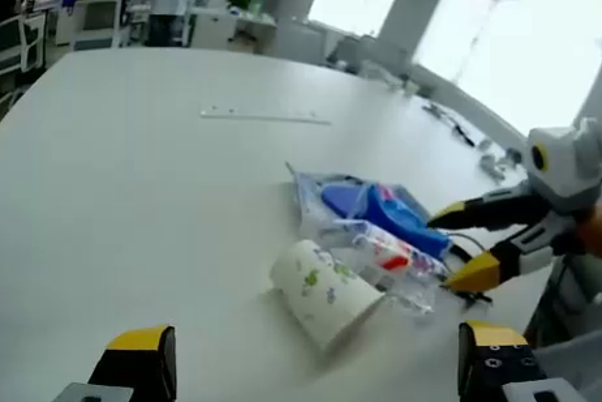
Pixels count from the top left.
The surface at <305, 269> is 0.05 m above the table.
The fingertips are 0.10 m off the table.
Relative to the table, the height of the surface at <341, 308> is 0.06 m.
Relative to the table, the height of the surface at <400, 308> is 0.00 m.
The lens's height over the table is 0.22 m.
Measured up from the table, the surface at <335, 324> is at 0.05 m.
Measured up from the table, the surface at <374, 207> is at 0.04 m.
